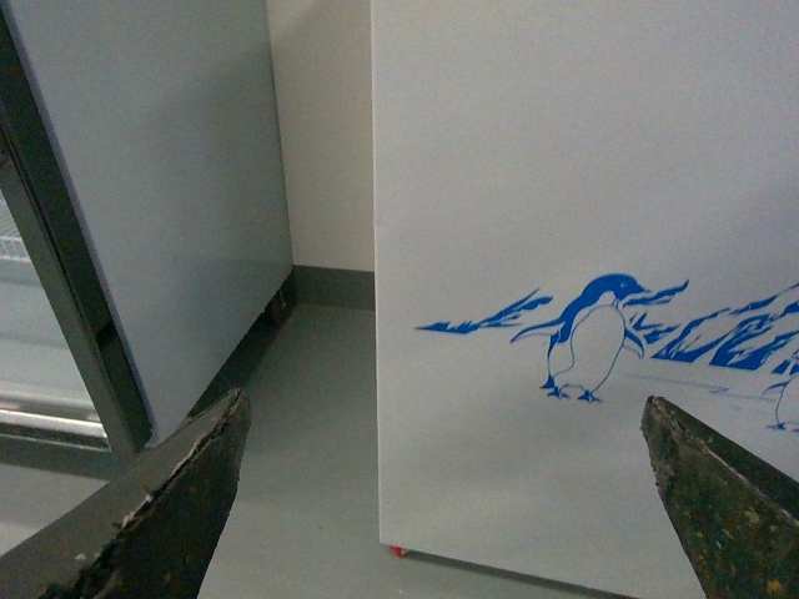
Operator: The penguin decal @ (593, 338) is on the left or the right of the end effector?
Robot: Hmm, right.
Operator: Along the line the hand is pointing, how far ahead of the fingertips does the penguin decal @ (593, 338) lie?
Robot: Still 25.7 centimeters.
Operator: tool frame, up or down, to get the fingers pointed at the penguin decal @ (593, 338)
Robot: You'd move down.
